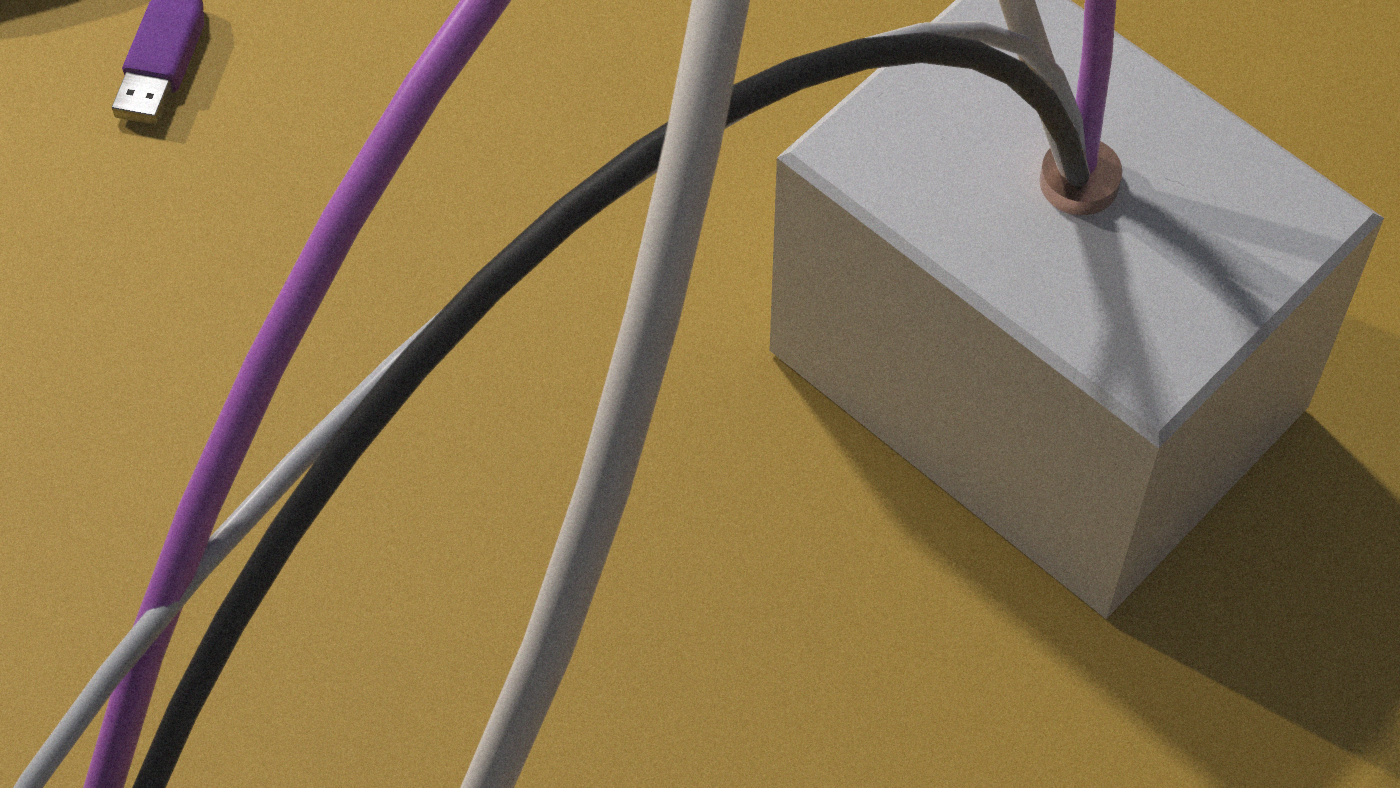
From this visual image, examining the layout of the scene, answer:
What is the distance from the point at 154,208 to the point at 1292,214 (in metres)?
0.286

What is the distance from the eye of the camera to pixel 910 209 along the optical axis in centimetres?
55.5

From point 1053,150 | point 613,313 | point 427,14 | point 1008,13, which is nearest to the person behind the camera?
point 1008,13

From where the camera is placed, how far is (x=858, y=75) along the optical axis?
679 millimetres

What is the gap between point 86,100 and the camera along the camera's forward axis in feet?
2.217

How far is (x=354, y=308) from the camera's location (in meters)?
0.643

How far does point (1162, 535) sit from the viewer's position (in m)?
0.587

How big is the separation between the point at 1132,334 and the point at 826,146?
7.9 cm

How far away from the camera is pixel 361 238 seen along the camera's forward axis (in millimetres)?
654

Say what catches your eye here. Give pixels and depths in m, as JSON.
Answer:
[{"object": "plug", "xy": [158, 59], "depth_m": 0.672}]

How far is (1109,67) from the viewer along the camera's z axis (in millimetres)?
536

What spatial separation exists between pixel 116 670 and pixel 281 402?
232 mm

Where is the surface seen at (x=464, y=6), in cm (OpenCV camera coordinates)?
(-3.5, -5.8, 38.5)

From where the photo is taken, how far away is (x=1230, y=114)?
0.567 meters

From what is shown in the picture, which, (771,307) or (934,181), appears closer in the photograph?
(934,181)

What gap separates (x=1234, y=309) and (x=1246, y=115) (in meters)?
0.145

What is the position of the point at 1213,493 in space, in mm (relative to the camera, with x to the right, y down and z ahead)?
(119, 23, 602)

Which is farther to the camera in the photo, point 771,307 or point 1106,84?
point 771,307
